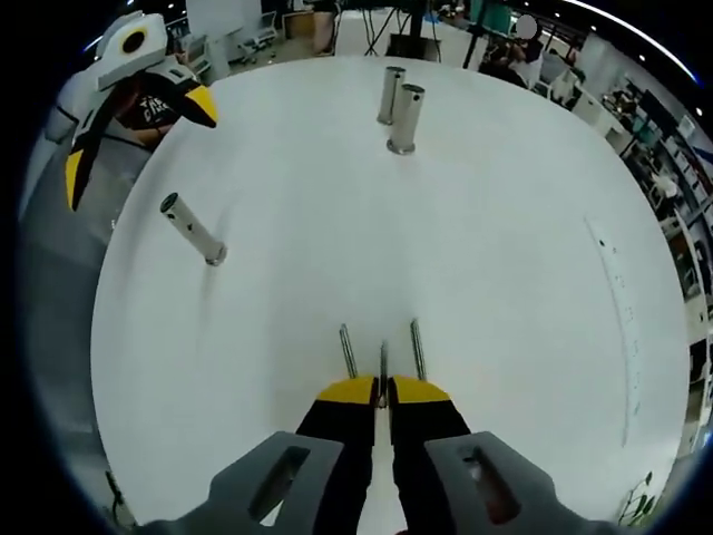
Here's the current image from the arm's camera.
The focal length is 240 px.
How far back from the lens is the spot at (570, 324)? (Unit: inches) ~5.5 in.
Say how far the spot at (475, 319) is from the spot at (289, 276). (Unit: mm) ~121 mm.
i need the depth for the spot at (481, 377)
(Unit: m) ~0.124 m.
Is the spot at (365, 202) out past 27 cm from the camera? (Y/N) N.
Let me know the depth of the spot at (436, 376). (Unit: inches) ~4.9 in.
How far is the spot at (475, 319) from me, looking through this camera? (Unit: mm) ~139 mm.
